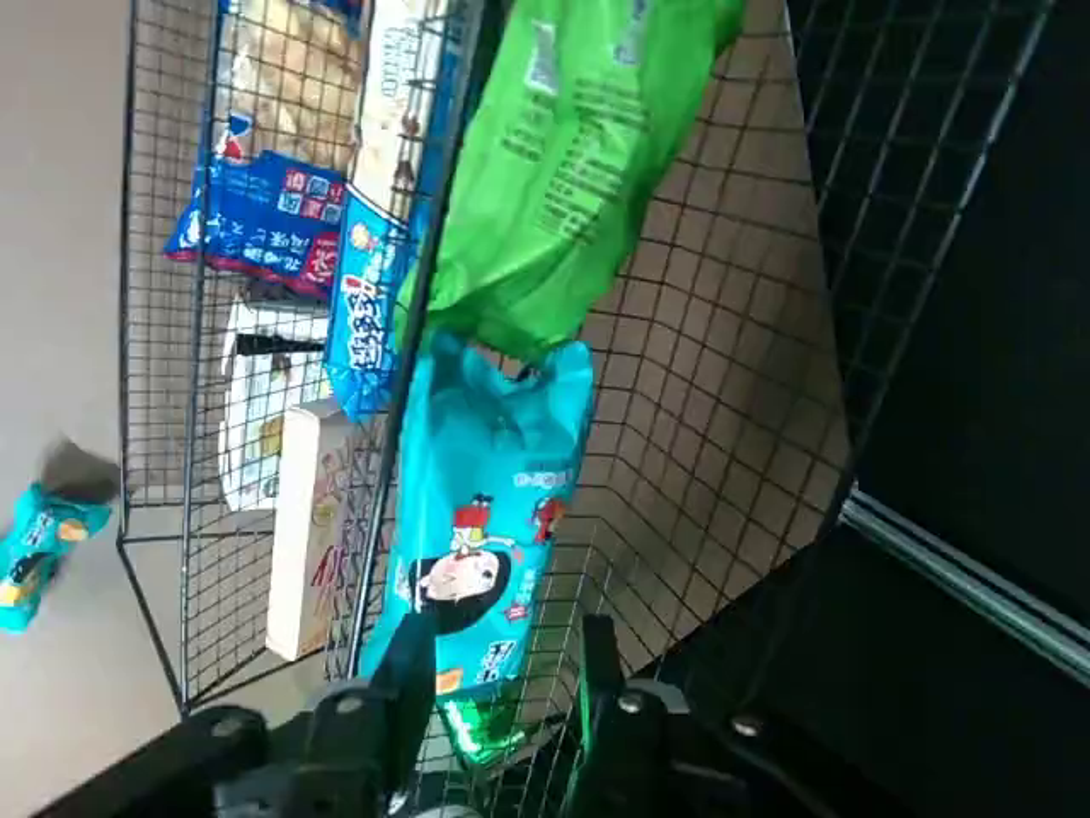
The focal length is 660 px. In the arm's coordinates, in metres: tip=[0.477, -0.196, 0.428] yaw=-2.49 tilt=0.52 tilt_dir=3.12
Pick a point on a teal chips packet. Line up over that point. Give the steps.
Teal chips packet: pixel (470, 510)
Going straight down, the gripper lands at: (465, 560)
Offset right in the image: about 0.002 m
Offset up in the image: about 0.016 m
Image right, in the arm's axes = (cos(yaw), sin(yaw)) = (cos(-2.49), sin(-2.49)) = (-0.795, -0.606)
Image up, in the arm's axes = (-sin(yaw), cos(yaw)) = (0.606, -0.795)
Move = offset right * image right + offset up * image up = 0.002 * (-0.795, -0.606) + 0.016 * (0.606, -0.795) = (0.008, -0.014) m
Target = tip + move = (0.477, -0.196) + (0.008, -0.014) = (0.485, -0.210) m
Length of the move = sqrt(0.008^2 + (-0.014)^2) = 0.016 m
Lined up before the move (within 0.02 m)? 0.016 < 0.02, so yes
